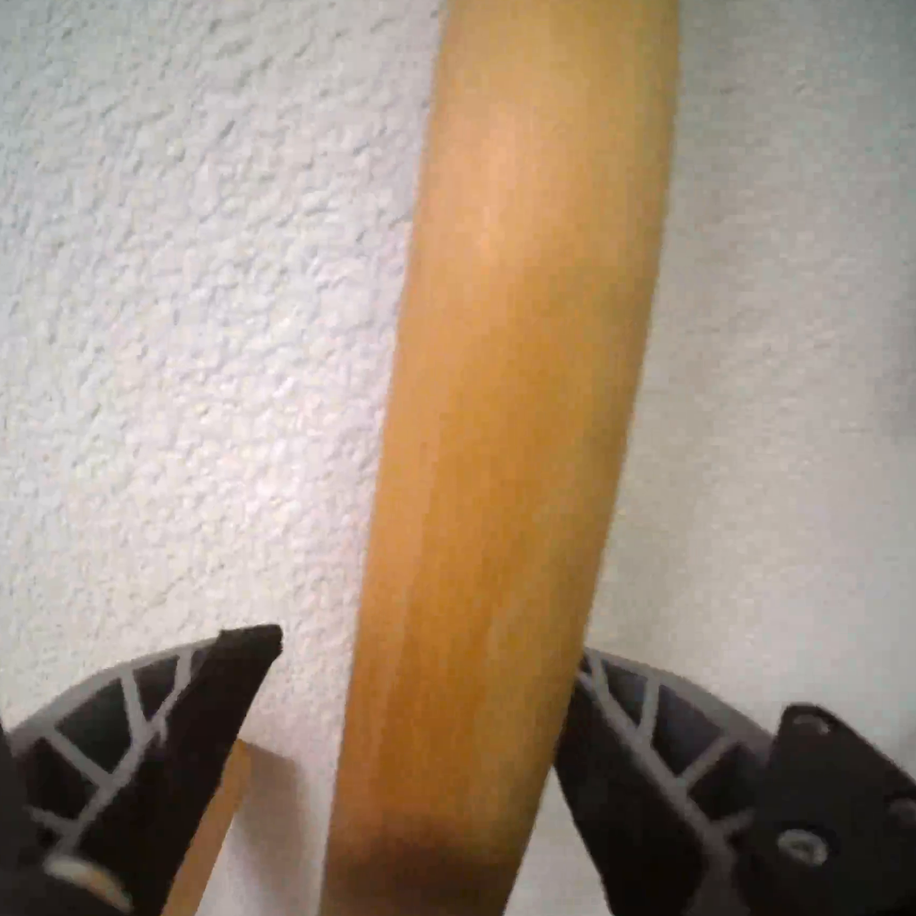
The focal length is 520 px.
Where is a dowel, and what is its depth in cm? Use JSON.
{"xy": [511, 344], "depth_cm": 5.3}
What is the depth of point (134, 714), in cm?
7.4
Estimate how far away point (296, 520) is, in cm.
13.6
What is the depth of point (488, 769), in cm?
6.4
